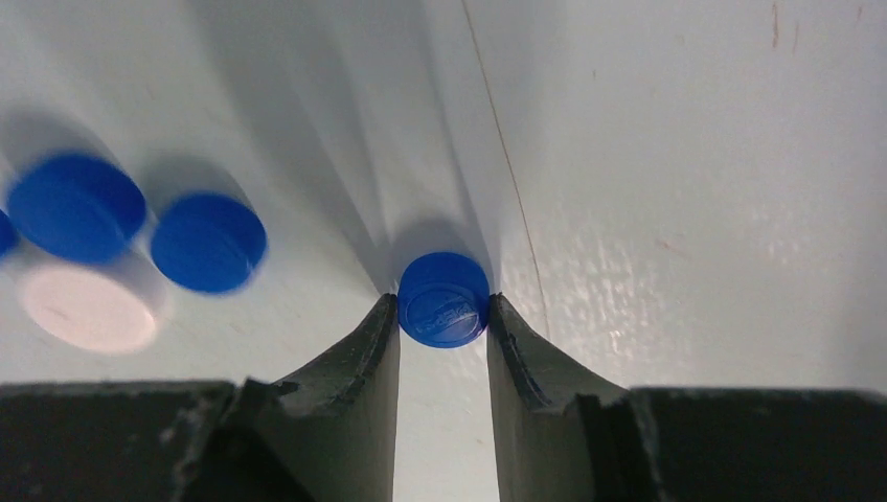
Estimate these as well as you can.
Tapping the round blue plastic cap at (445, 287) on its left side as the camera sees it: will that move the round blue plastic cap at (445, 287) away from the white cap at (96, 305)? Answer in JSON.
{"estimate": "yes"}
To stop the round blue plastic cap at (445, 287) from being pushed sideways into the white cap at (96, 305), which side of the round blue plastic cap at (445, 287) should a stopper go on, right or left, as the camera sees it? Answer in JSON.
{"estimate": "left"}
